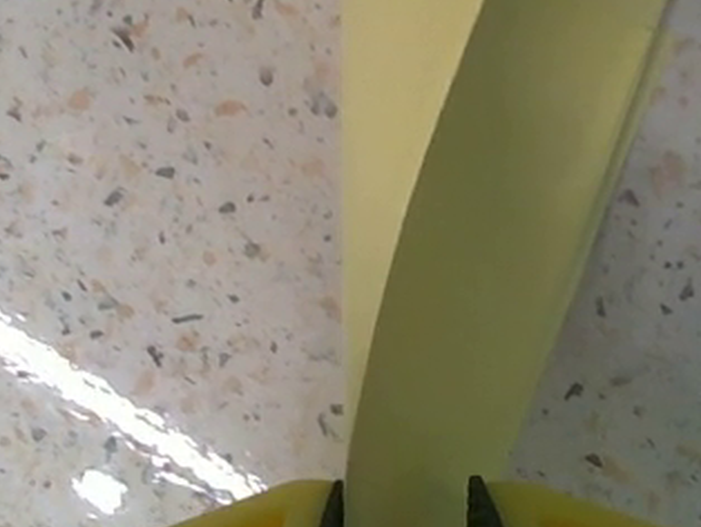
Operator: Need depth of pixel (x=141, y=260) from the camera. [centimetres]
Robot: Pixel (x=141, y=260) has a depth from the camera of 12.2 cm.
Operator: What's the depth of pixel (x=25, y=385) in this frame? [centimetres]
Robot: From where the picture was taken, pixel (x=25, y=385) is about 12.7 cm away.
Operator: Let me know whether pixel (x=166, y=483) is farther from the camera than 6 cm. Return a boolean.
Robot: True
